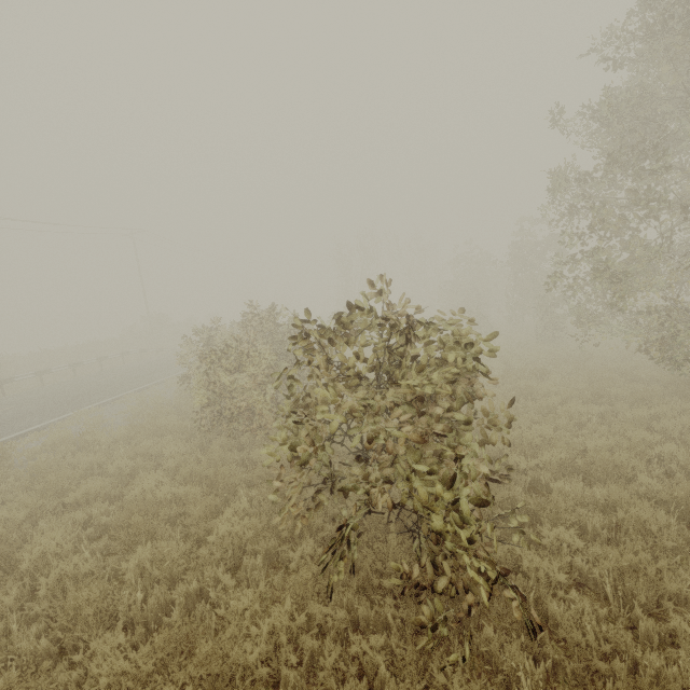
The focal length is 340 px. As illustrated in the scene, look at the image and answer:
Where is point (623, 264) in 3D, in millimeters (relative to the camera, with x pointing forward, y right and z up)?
(9422, 7611, 2194)

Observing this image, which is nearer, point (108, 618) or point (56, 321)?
point (108, 618)

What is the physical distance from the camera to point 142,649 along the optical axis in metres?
3.31

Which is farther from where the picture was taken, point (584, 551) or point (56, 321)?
point (56, 321)

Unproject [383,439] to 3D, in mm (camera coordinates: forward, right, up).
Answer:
(3383, 375, -925)

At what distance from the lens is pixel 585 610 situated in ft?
11.5

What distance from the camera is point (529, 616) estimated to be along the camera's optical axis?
10.2 feet

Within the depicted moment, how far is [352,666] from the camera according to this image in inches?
141

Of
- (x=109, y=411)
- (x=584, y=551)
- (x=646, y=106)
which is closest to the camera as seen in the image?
(x=584, y=551)

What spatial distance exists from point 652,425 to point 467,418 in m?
6.61

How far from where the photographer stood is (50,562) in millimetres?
5059

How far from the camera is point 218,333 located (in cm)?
1310

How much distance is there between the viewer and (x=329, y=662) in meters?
3.44

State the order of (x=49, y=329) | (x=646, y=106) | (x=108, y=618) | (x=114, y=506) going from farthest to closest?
(x=49, y=329) > (x=646, y=106) > (x=114, y=506) > (x=108, y=618)

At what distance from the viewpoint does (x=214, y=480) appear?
6.80 metres

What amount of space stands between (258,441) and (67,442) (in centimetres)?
561

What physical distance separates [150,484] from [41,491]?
2928mm

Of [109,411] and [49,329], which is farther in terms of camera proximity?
[49,329]

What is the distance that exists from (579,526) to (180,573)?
5.75 meters

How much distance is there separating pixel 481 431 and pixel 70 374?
27281 millimetres

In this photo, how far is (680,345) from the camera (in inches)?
337

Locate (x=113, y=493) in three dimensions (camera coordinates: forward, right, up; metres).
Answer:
(7.11, -4.76, -3.05)

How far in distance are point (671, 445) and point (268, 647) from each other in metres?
7.60
